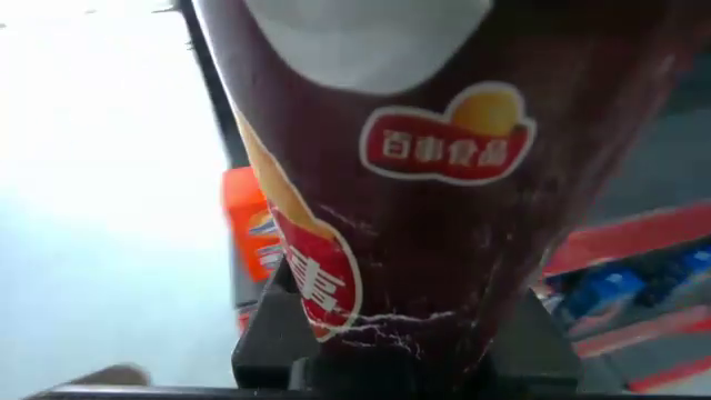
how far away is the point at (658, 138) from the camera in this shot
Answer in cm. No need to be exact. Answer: 53
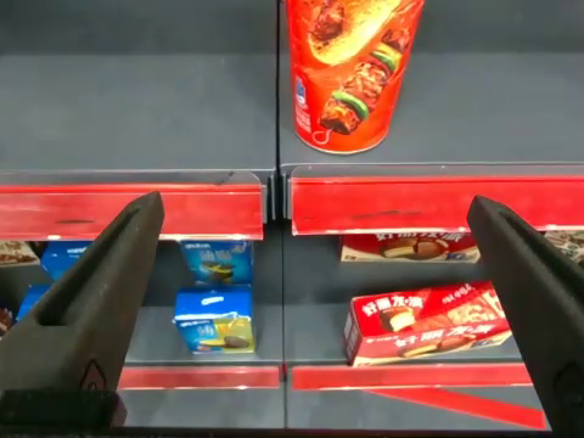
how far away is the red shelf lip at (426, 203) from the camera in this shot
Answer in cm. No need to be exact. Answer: 26
